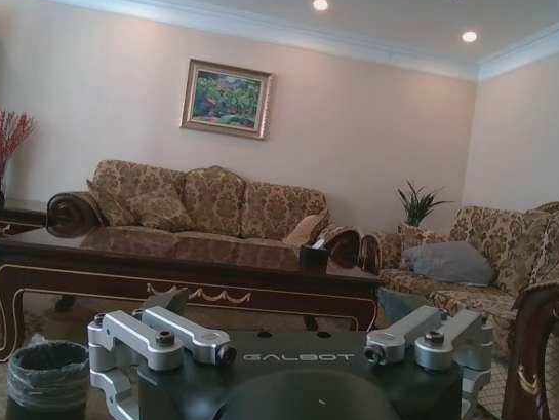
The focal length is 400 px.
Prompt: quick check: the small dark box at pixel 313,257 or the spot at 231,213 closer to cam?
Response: the small dark box at pixel 313,257

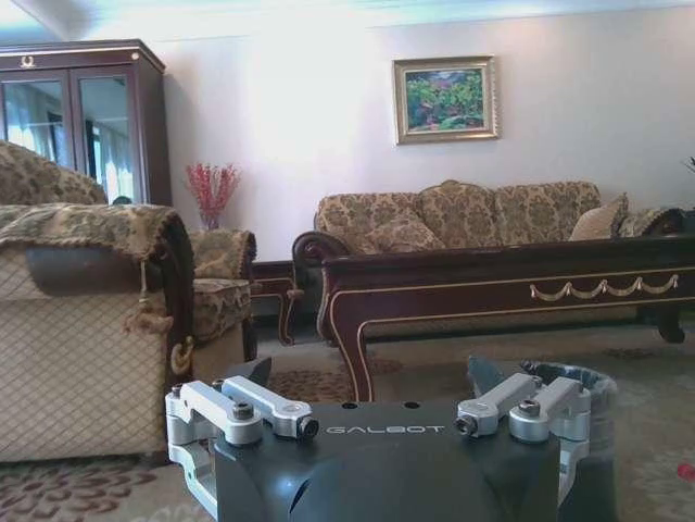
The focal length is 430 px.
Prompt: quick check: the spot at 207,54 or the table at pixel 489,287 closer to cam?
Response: the table at pixel 489,287

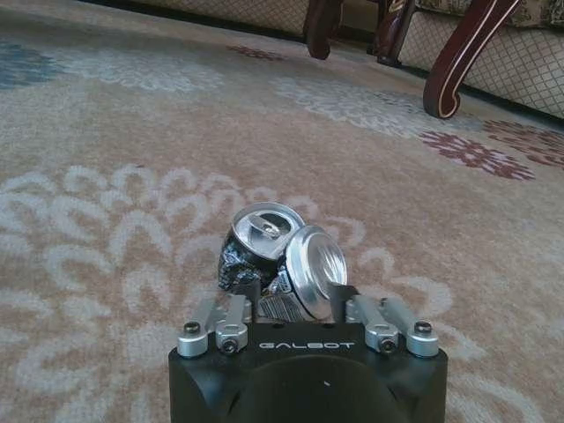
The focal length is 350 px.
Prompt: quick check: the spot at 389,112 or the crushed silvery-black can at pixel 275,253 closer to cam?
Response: the crushed silvery-black can at pixel 275,253

